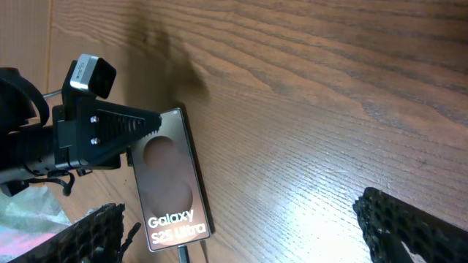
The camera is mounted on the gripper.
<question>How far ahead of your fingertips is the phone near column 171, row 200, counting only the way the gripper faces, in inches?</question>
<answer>Roughly 6.0 inches.</answer>
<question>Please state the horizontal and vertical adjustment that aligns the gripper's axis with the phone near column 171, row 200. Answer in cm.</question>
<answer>Left: 7.4 centimetres; down: 12.5 centimetres.</answer>
